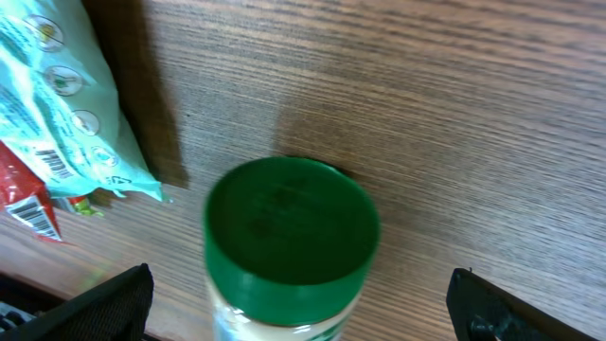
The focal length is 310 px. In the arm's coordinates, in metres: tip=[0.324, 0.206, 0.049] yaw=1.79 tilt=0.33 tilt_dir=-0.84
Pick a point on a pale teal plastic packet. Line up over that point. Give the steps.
Pale teal plastic packet: pixel (66, 132)
Going straight down, the gripper lands at: (299, 282)
Gap right in the image: about -0.121 m
Gap up in the image: about 0.019 m
Image right, in the arm's axes = (cos(yaw), sin(yaw)) = (cos(1.79), sin(1.79)) = (-0.217, 0.976)
Image up, in the arm's axes = (-sin(yaw), cos(yaw)) = (-0.976, -0.217)
Move = gap right * image right + gap up * image up = -0.121 * (-0.217, 0.976) + 0.019 * (-0.976, -0.217) = (0.008, -0.122) m
Target = tip + move = (0.324, 0.206) + (0.008, -0.122) = (0.332, 0.084) m
Distance to move = sqrt(0.008^2 + (-0.122)^2) = 0.122 m
Lined up to begin with (within 0.02 m)? 0.122 >= 0.02, so no
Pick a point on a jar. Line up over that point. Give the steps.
Jar: pixel (291, 218)
Going straight down, the gripper lands at: (299, 282)
Gap right in the image: about -0.008 m
Gap up in the image: about 0.009 m
Image right, in the arm's axes = (cos(yaw), sin(yaw)) = (cos(1.79), sin(1.79)) = (-0.217, 0.976)
Image up, in the arm's axes = (-sin(yaw), cos(yaw)) = (-0.976, -0.217)
Move = gap right * image right + gap up * image up = -0.008 * (-0.217, 0.976) + 0.009 * (-0.976, -0.217) = (-0.007, -0.010) m
Target = tip + move = (0.324, 0.206) + (-0.007, -0.010) = (0.317, 0.196) m
Distance to move = sqrt((-0.007)^2 + (-0.010)^2) = 0.012 m
Lined up to begin with (within 0.02 m)? 0.012 < 0.02, so yes
